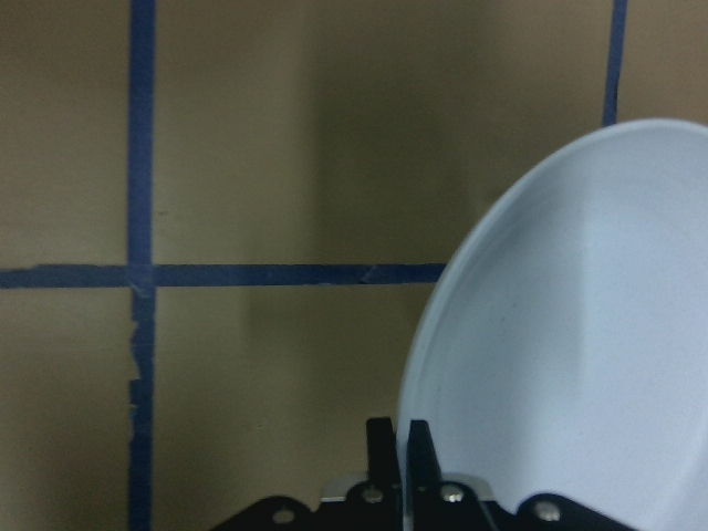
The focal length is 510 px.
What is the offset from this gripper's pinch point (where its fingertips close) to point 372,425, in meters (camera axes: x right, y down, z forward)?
(-0.008, -0.010, -0.006)

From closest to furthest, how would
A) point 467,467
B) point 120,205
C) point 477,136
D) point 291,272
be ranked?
point 467,467
point 120,205
point 291,272
point 477,136

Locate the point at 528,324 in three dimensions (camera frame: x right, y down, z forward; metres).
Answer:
(0.062, 0.021, 0.186)

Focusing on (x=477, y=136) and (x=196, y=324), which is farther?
(x=477, y=136)

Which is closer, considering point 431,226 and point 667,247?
point 667,247

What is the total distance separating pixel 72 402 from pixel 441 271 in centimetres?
18.0

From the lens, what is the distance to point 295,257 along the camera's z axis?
241 millimetres

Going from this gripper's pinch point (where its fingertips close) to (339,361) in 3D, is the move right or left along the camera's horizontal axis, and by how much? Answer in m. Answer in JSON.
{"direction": "left", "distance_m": 0.021}

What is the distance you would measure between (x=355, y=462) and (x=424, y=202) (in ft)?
0.449

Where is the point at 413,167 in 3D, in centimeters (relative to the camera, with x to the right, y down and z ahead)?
(2.8, -4.9, 25.3)

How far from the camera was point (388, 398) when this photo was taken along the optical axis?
0.865 feet

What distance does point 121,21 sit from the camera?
208 millimetres

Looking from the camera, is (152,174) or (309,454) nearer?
(152,174)

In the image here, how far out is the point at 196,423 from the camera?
9.25 inches

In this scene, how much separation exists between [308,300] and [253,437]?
0.070 metres

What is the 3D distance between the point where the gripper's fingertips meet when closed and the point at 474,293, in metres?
0.059

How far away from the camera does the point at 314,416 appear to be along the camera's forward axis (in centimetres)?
25.2

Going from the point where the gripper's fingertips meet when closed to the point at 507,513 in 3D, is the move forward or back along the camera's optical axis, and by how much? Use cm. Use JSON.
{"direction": "back", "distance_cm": 4.8}

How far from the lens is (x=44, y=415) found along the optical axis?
21.6 centimetres

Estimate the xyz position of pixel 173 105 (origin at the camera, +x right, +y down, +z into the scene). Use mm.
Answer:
(-78, -69, 217)

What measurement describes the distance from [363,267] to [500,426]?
0.325 feet

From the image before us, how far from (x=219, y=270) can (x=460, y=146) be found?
13.3 cm

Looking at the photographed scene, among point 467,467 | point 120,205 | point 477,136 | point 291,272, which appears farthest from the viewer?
point 477,136

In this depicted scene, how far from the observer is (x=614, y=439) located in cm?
20.6

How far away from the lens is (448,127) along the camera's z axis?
0.842 ft

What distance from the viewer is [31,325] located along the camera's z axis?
21.0 cm

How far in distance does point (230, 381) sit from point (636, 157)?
189 millimetres
